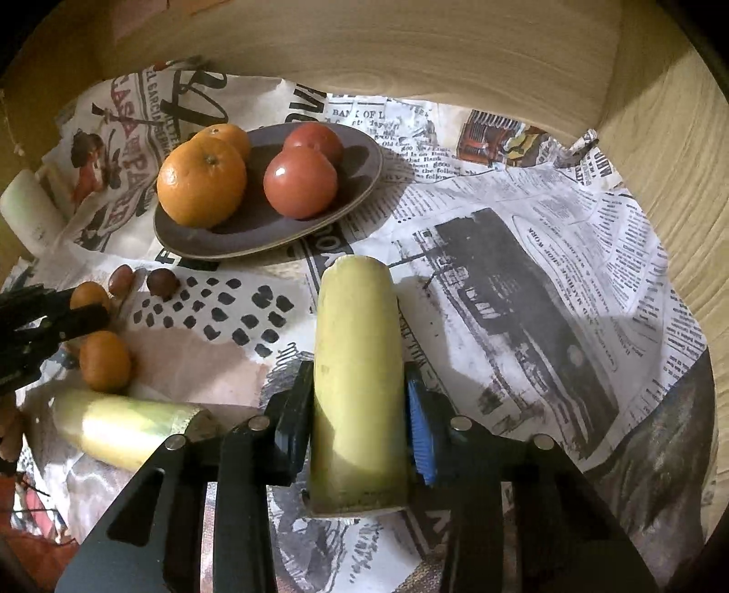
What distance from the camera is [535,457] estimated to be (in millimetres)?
59

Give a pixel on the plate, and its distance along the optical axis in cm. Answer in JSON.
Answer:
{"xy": [255, 227], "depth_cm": 18.3}

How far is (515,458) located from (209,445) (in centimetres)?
9.1

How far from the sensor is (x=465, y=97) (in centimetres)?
23.7

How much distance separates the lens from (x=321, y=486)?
7.5 cm

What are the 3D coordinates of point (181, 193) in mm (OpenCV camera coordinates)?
(-110, -68, 142)

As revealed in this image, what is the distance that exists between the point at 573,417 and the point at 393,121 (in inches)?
12.76

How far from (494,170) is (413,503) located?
0.917 feet

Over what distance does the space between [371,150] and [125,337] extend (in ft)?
0.773

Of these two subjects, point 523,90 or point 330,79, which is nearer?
point 523,90

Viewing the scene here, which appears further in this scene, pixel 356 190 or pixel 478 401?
pixel 356 190

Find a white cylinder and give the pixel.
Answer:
(29, 215)

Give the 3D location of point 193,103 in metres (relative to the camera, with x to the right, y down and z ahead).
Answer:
(-0.187, -0.227, 0.221)

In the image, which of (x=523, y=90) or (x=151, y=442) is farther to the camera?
(x=523, y=90)

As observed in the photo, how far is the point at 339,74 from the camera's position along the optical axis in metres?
0.251

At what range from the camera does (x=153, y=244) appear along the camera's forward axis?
192mm

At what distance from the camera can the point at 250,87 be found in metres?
0.234

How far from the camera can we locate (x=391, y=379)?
97 millimetres

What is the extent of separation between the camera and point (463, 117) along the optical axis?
250 mm
